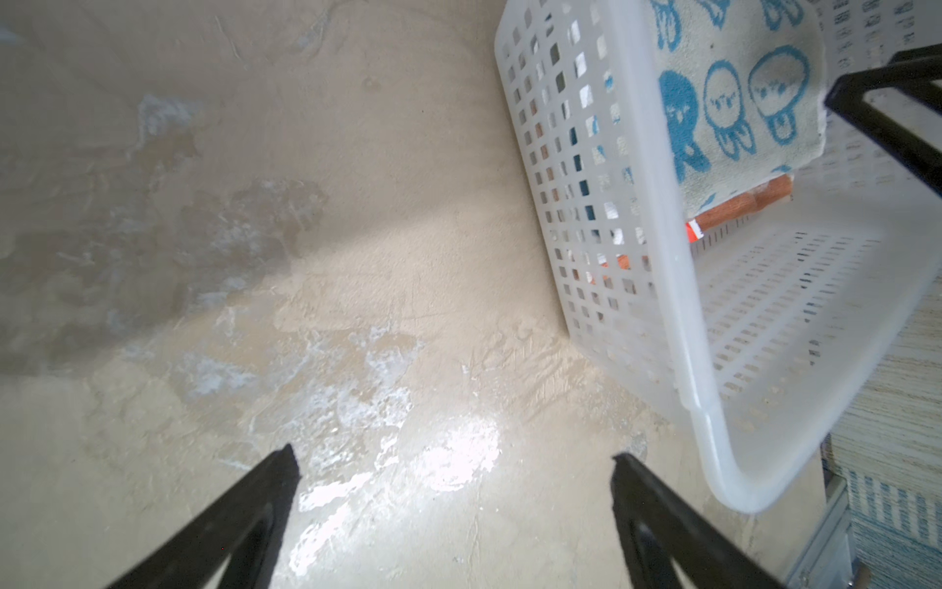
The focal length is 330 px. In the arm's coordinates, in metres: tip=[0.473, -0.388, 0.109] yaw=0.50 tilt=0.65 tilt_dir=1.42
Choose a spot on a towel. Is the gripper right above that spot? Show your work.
Towel: pixel (737, 52)
Going straight down, the gripper lands at: (380, 394)
Offset right in the picture ≈ 0.244 m
Offset up in the picture ≈ 0.212 m
Picture right, in the arm's axes = (cos(yaw), sin(yaw)) = (cos(0.50), sin(0.50)) = (0.878, 0.479)
Picture up, in the arm's axes = (-sin(yaw), cos(yaw)) = (-0.479, 0.878)
Move = offset right × picture right + offset up × picture up = 0.244 × (0.878, 0.479) + 0.212 × (-0.479, 0.878) = (0.113, 0.303) m
New position = tip + move = (0.473, -0.388) + (0.113, 0.303) = (0.586, -0.085) m
Length of the move = √(0.113² + 0.303²) = 0.323 m
Lined up (within 0.02 m)? 0.323 ≥ 0.02, so no
